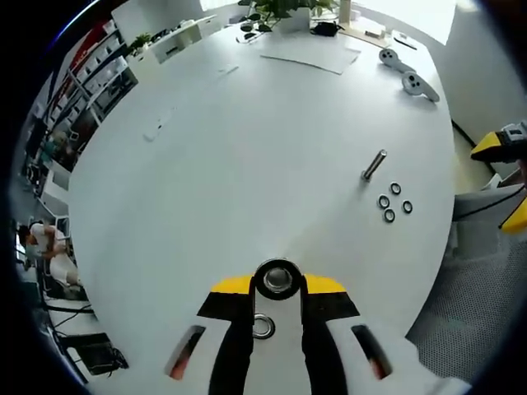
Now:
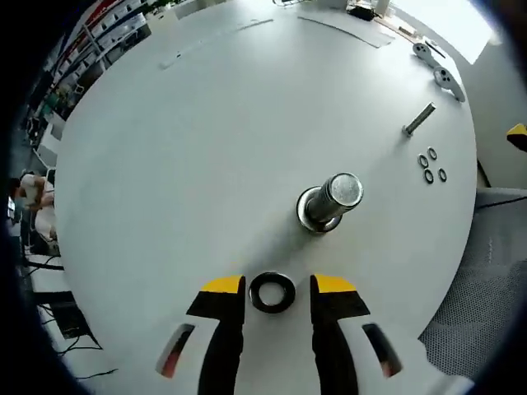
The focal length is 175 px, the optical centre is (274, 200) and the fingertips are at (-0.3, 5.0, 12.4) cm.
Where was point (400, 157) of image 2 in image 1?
[359, 203]
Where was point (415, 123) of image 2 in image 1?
[371, 170]
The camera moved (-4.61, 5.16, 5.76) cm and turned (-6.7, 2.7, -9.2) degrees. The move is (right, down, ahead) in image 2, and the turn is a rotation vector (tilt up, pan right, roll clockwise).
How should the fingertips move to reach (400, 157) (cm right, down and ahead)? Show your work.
In image 1: (359, 203)
Lens distortion: too large to triangulate
Depth ≈ 15.6 cm
Right of the camera ≈ 14.2 cm
Down from the camera ≈ -4.8 cm
Offset = (right, down, depth) − fingertips = (14.2, -4.8, 15.6) − (-0.3, 5.0, 12.4) = (14.5, -9.8, 3.2) cm
Between the fingers? no
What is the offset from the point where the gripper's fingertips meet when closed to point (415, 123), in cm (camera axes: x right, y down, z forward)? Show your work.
In image 1: (371, 170)
Lens distortion: too large to triangulate
Depth ≈ 14.2 cm
Right of the camera ≈ 16.7 cm
Down from the camera ≈ -9.1 cm
Offset = (right, down, depth) − fingertips = (16.7, -9.1, 14.2) − (-0.3, 5.0, 12.4) = (17.0, -14.1, 1.8) cm
Between the fingers? no
